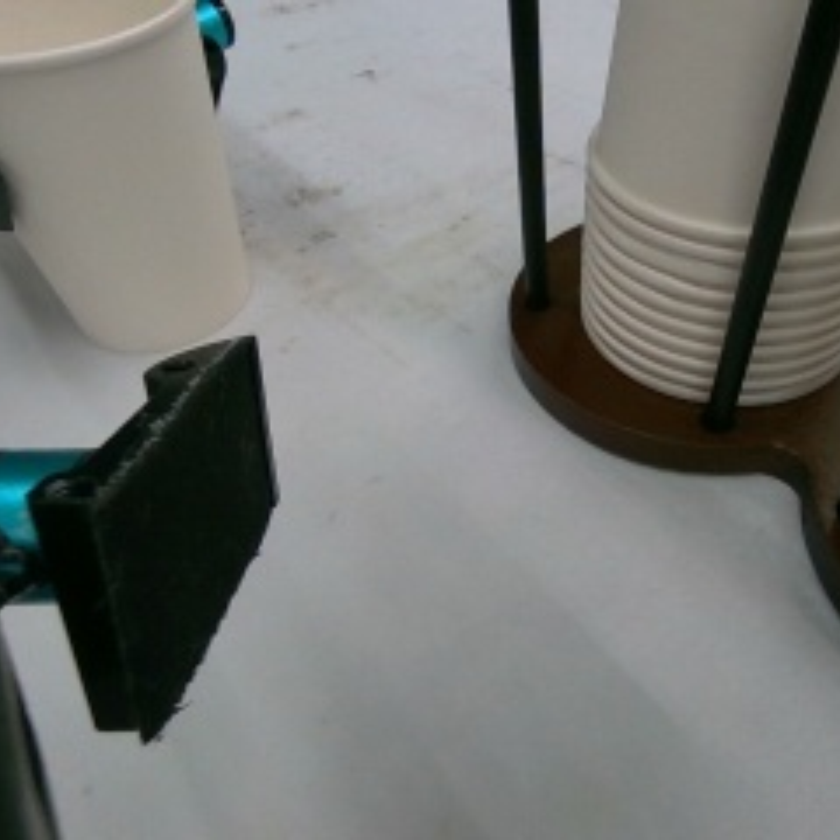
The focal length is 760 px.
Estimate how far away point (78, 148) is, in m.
0.176
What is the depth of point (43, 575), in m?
0.071
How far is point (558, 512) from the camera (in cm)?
18.1
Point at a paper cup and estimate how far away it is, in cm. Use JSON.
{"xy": [68, 78], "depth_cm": 16.5}
